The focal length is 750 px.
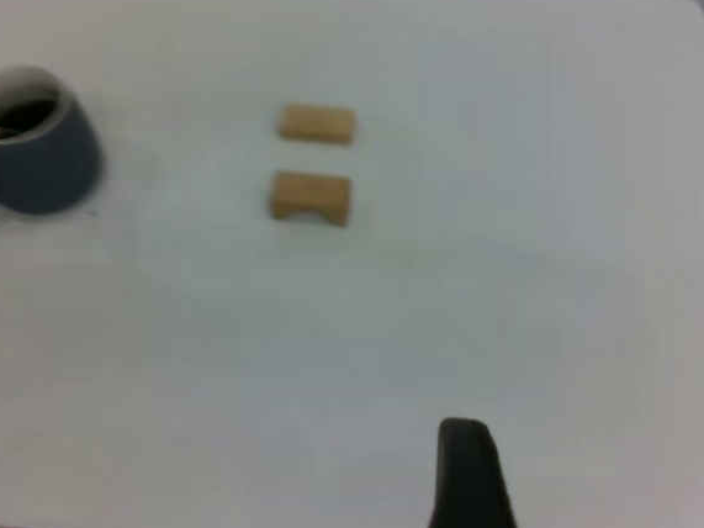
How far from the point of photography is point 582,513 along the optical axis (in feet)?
1.58

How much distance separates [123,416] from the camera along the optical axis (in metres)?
0.50

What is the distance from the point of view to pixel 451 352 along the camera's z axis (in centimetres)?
53.6

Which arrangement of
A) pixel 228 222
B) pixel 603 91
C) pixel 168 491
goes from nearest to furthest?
1. pixel 168 491
2. pixel 228 222
3. pixel 603 91

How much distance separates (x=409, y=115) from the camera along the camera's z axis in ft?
2.14

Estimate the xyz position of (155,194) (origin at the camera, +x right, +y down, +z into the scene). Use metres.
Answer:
(-0.156, -0.056, 0.595)

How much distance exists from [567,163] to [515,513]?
0.971ft

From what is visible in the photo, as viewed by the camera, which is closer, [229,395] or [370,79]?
[229,395]

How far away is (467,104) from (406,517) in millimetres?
360

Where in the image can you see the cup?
(32,154)

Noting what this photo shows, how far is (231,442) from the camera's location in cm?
49.3

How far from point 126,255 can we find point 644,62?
491mm

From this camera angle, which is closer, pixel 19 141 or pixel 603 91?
pixel 19 141

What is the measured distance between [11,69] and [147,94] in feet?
0.37

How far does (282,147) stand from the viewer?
0.63 metres

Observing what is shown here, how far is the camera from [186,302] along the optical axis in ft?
1.79

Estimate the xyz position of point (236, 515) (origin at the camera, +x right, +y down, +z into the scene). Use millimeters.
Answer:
(-72, 157, 468)

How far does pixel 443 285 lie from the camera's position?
56.5 centimetres
